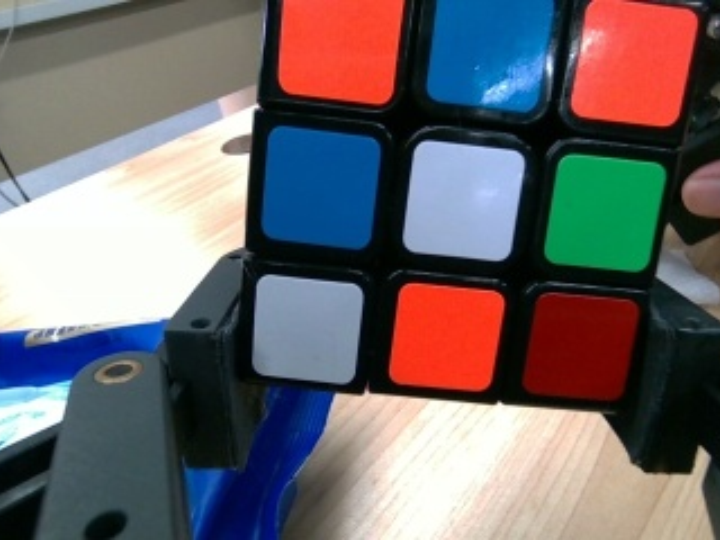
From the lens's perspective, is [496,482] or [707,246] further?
[707,246]

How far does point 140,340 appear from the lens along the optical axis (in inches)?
7.53

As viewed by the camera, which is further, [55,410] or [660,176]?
[55,410]

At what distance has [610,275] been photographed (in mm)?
74

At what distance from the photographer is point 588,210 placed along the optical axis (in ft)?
0.236

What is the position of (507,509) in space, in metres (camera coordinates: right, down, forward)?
(0.050, 0.082, 0.165)

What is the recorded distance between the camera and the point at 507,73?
6.8 centimetres

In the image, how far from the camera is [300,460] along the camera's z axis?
0.480ft

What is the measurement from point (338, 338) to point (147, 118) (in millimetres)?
1673

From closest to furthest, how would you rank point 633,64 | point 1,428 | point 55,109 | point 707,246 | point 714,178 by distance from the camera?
1. point 633,64
2. point 1,428
3. point 714,178
4. point 707,246
5. point 55,109

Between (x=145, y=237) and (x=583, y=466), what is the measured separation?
304mm

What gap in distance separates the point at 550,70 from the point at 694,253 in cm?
24.4

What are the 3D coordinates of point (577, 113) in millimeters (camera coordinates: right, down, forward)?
(31, -22, 69)

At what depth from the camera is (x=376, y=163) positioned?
72 mm

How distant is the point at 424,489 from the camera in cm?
17.5

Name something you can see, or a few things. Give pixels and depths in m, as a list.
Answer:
- scrambled puzzle cube (466,192): 0.072 m
- blue wipes pack (28,372): 0.206 m

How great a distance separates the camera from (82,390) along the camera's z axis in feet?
0.222

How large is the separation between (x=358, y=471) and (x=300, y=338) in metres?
0.126
